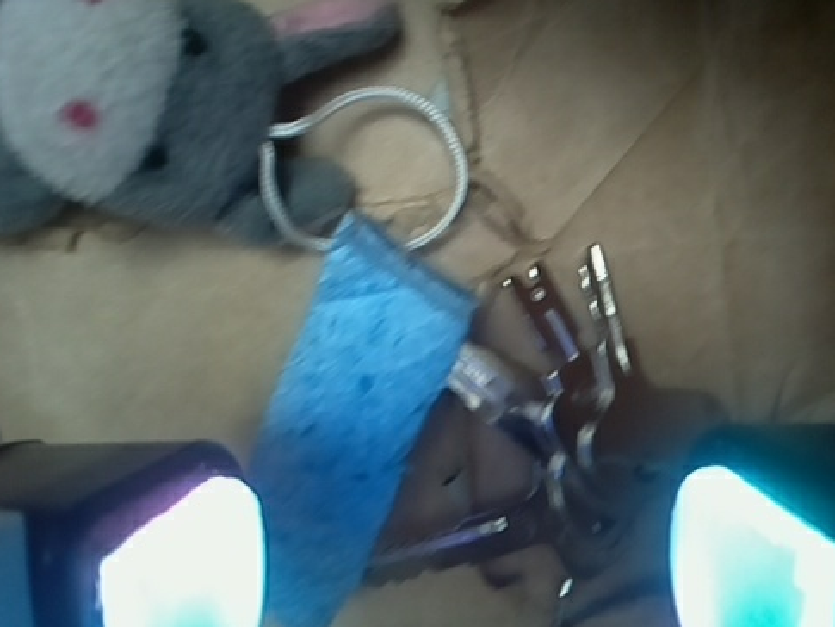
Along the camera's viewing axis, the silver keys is 12 cm out.
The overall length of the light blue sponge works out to 7 cm.
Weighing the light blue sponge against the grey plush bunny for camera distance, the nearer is the grey plush bunny.
